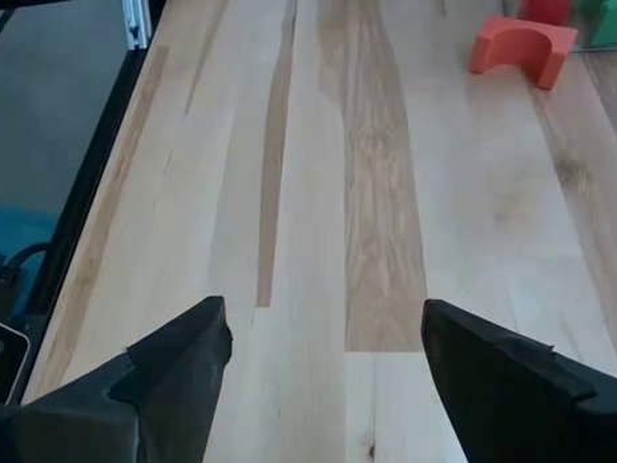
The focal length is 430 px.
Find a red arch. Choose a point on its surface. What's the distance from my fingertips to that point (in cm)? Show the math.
Where the fingertips would meet: at (331, 314), depth ≈ 10.9 cm
Red arch: at (523, 47), depth ≈ 31.4 cm
Forward = object depth - fingertip depth = 31.4 - 10.9 = 20.5 cm
Right of the fingertips ≈ 16.1 cm
Down from the fingertips ≈ -16.0 cm
Straight-line distance = sqrt(forward^2 + right^2 + down^2) = sqrt(20.5^2 + 16.1^2 + (-16.0)^2) = 30.6 cm
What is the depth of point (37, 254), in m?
0.291
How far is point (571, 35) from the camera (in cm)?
29.4
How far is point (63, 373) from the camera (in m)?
0.252
